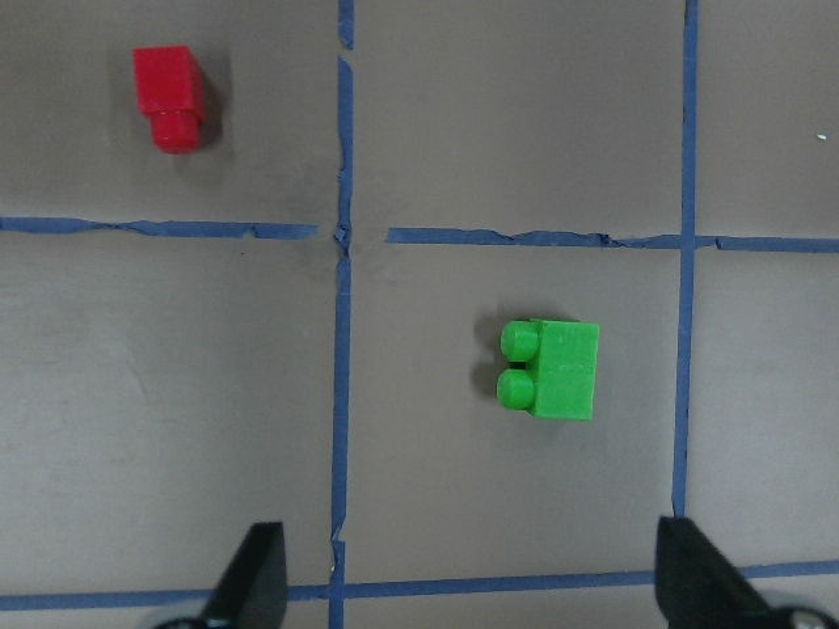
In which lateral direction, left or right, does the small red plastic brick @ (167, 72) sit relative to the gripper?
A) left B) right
A) left
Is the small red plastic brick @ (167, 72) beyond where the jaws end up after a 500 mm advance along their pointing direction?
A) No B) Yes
A) No
